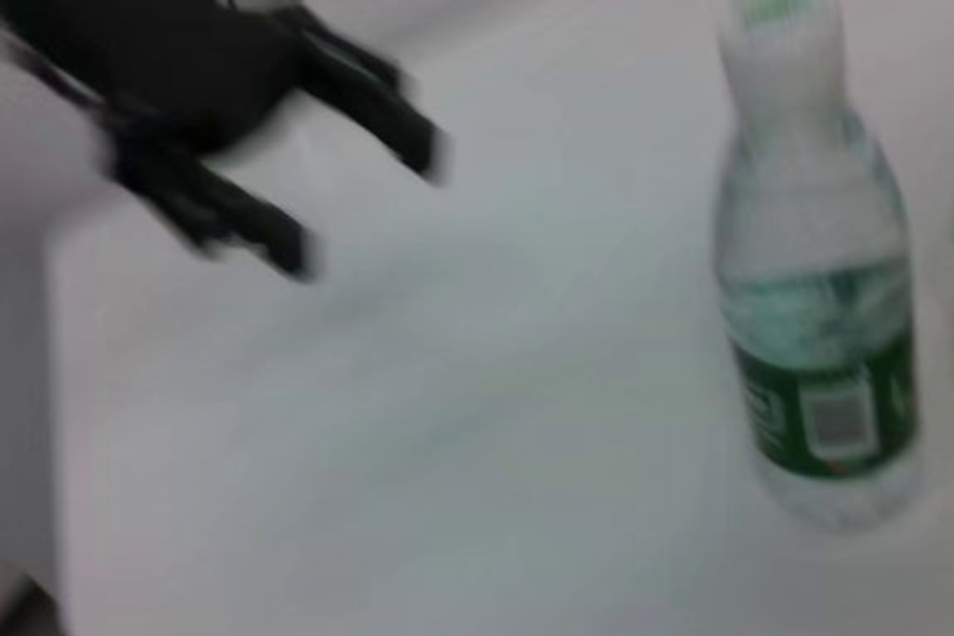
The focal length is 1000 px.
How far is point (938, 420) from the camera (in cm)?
39.4
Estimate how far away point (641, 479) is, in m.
0.42
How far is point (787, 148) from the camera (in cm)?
28.2
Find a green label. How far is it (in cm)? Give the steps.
Location: (838, 422)
Endpoints: (750, 417), (916, 398)
Size in the image = √((916 - 750)² + (417 - 398)²) = 167 px
Real size ≈ 5.5 cm
Depth = focal length × real size / size in the image = 1000 × 5.5 / 167 = 32.9 cm
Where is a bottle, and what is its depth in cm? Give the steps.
Location: (813, 241)
Endpoints: (715, 268), (909, 259)
Size in the image = √((909 - 715)² + (268 - 259)²) = 194 px
Real size ≈ 5.8 cm
Depth = focal length × real size / size in the image = 1000 × 5.8 / 194 = 29.9 cm
